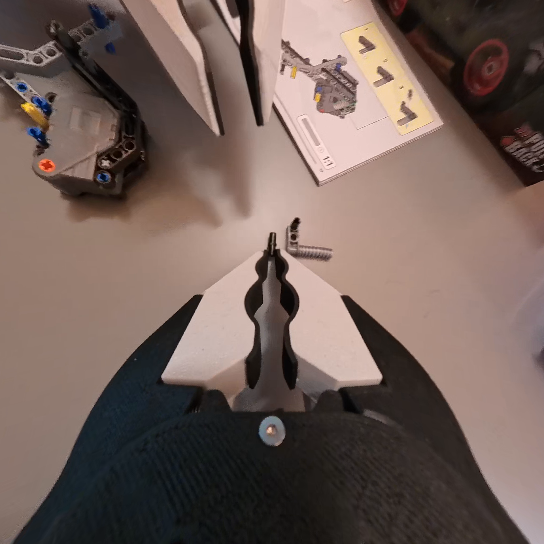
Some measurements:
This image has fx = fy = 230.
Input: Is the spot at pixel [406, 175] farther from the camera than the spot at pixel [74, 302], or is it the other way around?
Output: The spot at pixel [406, 175]
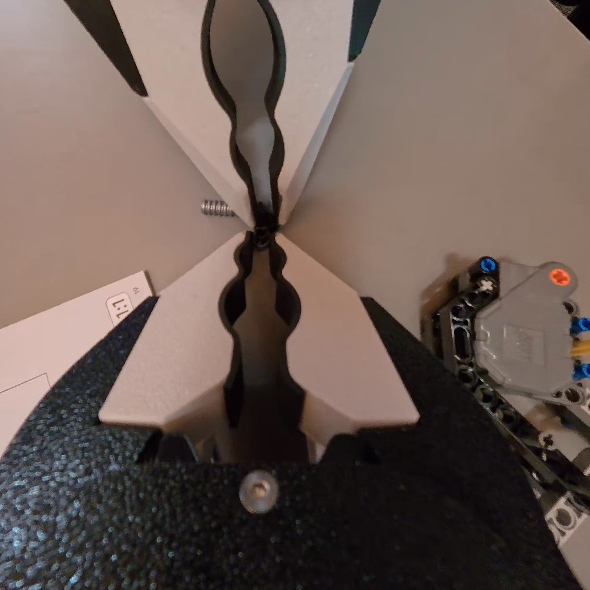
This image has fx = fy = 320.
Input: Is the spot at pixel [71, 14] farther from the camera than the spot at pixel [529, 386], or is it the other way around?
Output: The spot at pixel [71, 14]
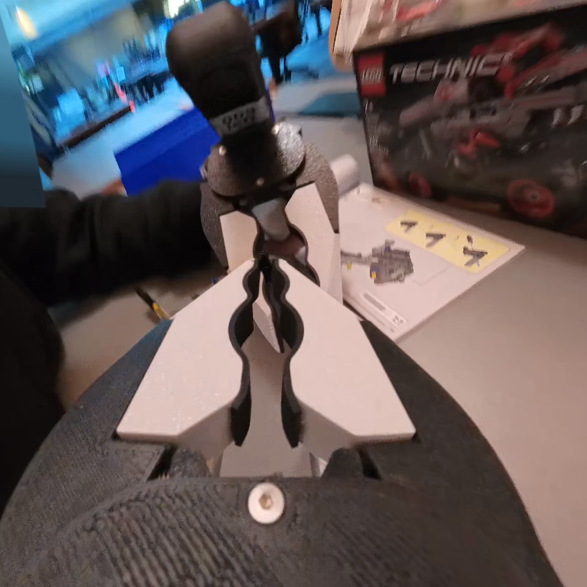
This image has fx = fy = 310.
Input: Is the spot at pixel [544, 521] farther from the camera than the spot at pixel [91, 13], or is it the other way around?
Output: The spot at pixel [91, 13]
